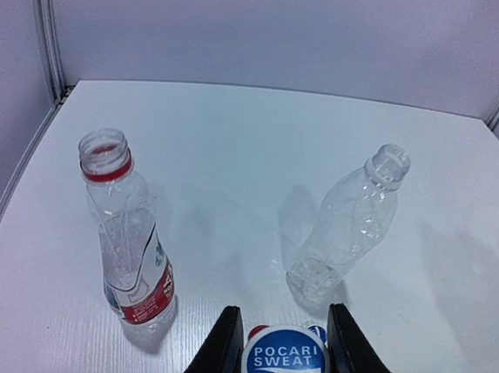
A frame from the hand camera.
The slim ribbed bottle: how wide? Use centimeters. 6.2 centimetres
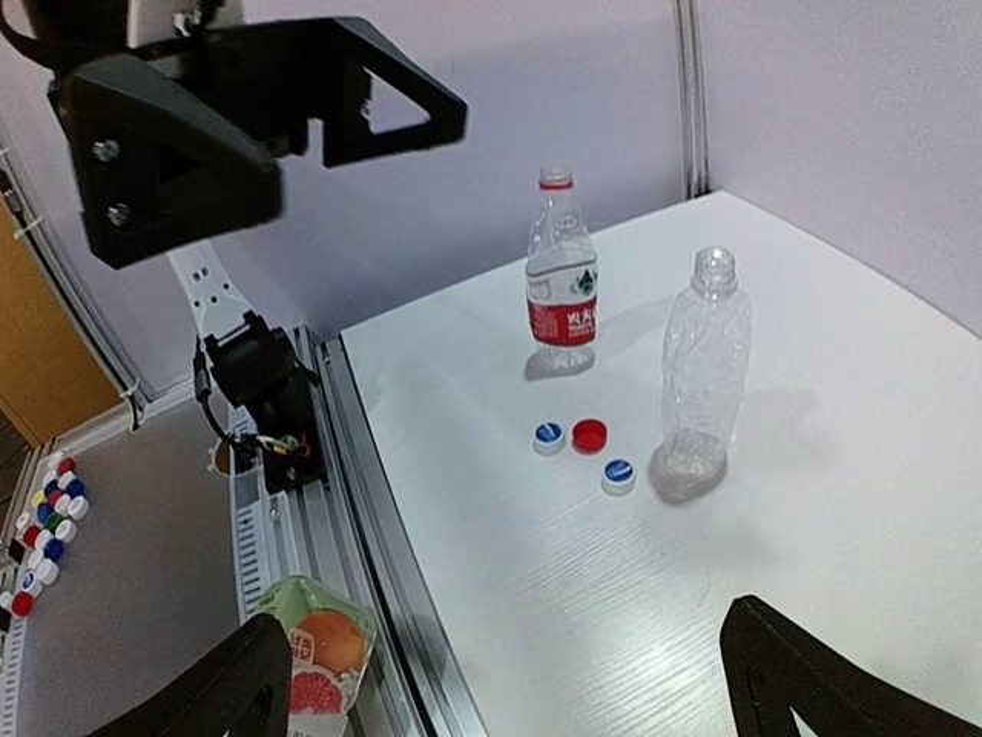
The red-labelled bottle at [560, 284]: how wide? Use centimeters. 7.2 centimetres
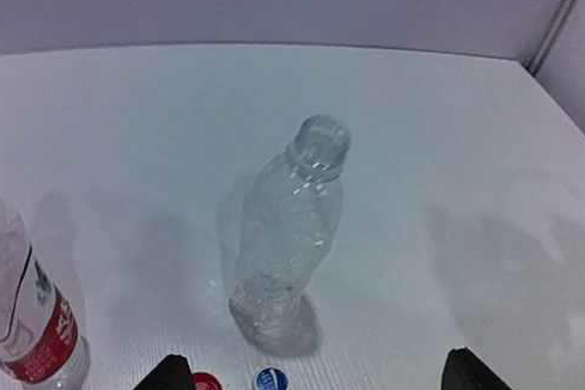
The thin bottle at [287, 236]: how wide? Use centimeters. 5.9 centimetres
